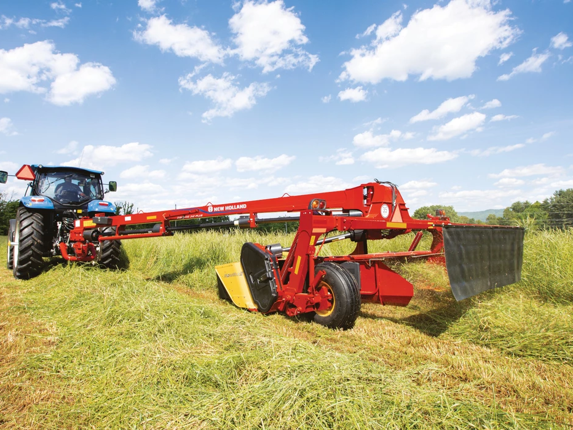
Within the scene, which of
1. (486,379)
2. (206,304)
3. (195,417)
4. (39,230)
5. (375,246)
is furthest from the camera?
(375,246)

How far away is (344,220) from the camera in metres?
3.86

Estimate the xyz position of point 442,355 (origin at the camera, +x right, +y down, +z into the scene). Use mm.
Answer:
(1260, 1138, 3075)

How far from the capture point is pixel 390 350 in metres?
3.17

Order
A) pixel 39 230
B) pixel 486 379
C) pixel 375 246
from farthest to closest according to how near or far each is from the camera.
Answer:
1. pixel 375 246
2. pixel 39 230
3. pixel 486 379

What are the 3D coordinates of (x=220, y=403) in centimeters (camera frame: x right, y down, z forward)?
(-37, 104, 204)

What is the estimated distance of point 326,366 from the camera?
95.6 inches

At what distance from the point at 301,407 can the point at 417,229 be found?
8.21 feet

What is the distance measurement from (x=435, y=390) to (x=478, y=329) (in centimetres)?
171

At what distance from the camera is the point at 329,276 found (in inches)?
148

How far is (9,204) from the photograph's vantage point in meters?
26.5

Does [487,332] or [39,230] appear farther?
[39,230]

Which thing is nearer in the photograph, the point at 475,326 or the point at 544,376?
the point at 544,376

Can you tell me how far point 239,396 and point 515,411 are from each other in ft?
5.24

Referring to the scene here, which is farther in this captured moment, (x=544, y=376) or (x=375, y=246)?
(x=375, y=246)

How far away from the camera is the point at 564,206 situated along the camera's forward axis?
59.6 ft

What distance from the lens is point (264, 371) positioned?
7.85ft

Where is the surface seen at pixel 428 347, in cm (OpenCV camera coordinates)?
(123, 115, 328)

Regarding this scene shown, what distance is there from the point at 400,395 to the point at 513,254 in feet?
10.2

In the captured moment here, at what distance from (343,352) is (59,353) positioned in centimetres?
226

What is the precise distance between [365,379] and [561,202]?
27504mm

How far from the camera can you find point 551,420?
6.91 ft

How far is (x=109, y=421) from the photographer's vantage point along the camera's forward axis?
1.97 meters
